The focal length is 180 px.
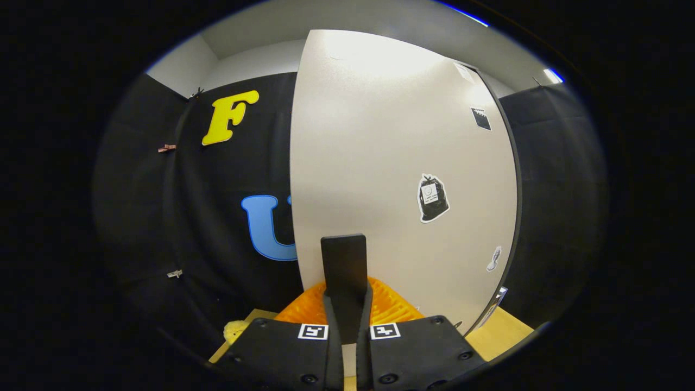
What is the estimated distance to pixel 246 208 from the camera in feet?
1.92

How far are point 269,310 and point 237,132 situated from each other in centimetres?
90.8

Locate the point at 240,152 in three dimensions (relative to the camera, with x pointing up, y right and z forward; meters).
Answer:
(0.231, -0.448, 0.586)

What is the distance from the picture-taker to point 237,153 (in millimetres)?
583

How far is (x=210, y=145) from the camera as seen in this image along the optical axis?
21.85 inches

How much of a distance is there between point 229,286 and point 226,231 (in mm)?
301

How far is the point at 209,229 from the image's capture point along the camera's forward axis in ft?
1.83

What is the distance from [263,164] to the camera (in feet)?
1.98

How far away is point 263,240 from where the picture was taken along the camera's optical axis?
0.59 m

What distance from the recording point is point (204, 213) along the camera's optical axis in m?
0.56

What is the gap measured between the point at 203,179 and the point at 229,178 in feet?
0.49

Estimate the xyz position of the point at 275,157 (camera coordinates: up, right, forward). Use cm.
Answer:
(19.7, -29.0, 61.1)

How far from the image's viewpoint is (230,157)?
57.8 cm

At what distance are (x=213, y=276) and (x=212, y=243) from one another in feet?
0.61

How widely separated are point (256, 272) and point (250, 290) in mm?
122

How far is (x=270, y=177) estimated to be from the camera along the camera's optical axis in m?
0.61

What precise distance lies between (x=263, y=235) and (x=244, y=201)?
0.547 ft

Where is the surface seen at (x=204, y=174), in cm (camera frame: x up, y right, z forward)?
(13.6, -62.3, 55.4)
